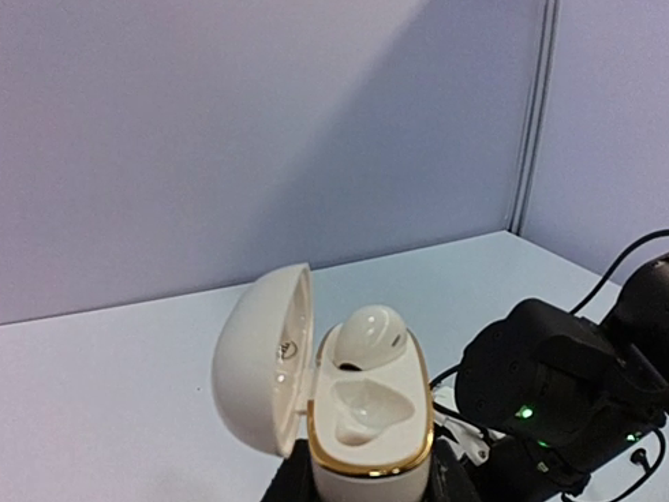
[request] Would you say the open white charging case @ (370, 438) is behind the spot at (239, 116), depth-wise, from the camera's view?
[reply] no
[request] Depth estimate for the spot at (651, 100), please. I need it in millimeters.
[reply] 696 millimeters
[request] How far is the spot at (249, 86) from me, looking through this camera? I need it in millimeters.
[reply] 593 millimeters
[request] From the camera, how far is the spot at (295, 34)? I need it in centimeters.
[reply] 59.3 centimeters
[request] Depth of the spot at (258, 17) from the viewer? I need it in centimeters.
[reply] 55.6 centimeters
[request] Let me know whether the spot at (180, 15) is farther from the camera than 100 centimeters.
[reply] no
